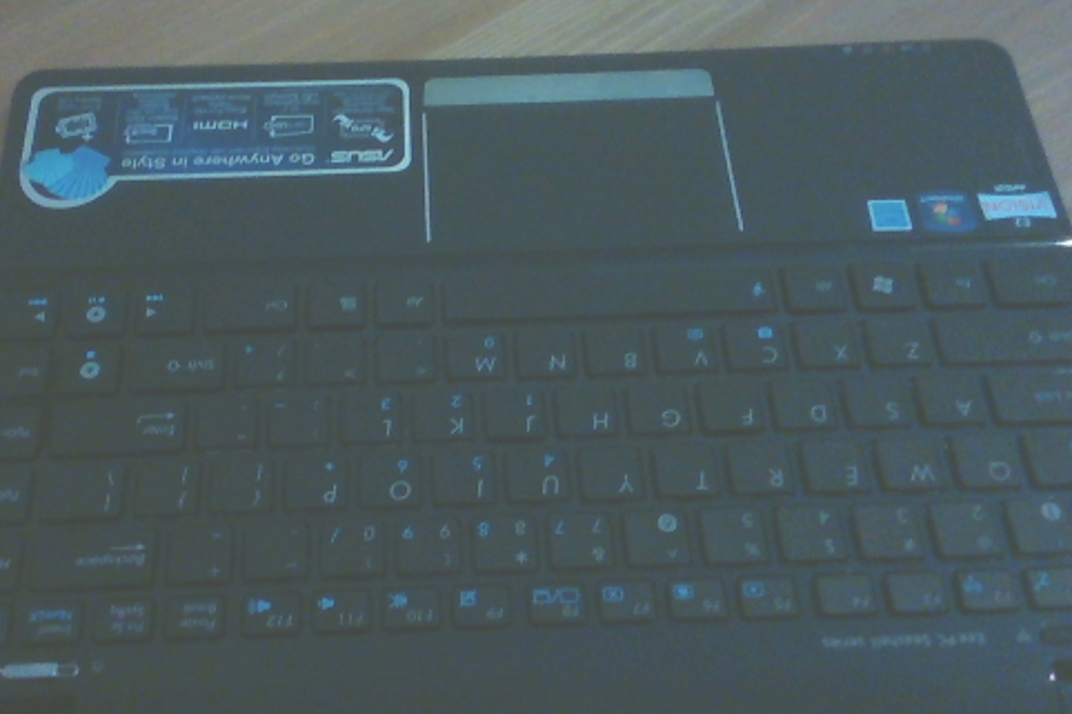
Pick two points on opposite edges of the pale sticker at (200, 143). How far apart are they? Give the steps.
Actual size: about 10.7 cm
Opposite edges: (22, 147), (409, 139)
Apparent size = sqrt((409 - 22)^2 + (147 - 139)^2) = 387 px
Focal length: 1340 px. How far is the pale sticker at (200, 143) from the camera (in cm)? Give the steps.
Distance = focal length * actual size / apparent size = 1340 * 10.7 / 387 = 37.0 cm
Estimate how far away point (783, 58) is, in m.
0.390
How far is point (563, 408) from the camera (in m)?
0.332
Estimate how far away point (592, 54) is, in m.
0.391
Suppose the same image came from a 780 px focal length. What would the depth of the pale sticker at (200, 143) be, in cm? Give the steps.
Distance = focal length * actual size / apparent size = 780 * 10.7 / 387 = 21.6 cm
